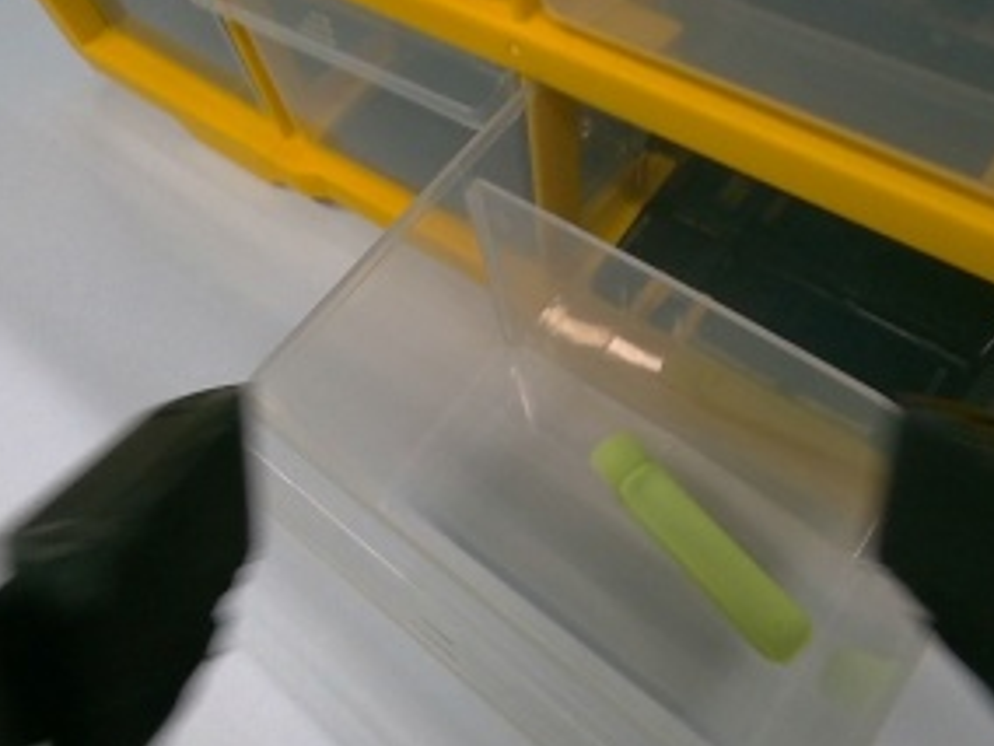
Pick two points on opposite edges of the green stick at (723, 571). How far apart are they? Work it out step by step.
Actual size ≈ 6.6 cm
Edges: (599, 443), (798, 650)
Apparent size = √((798 − 599)² + (650 − 443)²) = 287 px
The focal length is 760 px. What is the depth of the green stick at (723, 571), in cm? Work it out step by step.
Distance = focal length × actual size / apparent size = 760 × 6.6 / 287 = 17.5 cm
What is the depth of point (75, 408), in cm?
27.0
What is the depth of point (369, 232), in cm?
28.9
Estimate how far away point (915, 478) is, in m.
0.084
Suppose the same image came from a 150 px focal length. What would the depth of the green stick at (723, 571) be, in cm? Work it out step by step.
Distance = focal length × actual size / apparent size = 150 × 6.6 / 287 = 3.4 cm
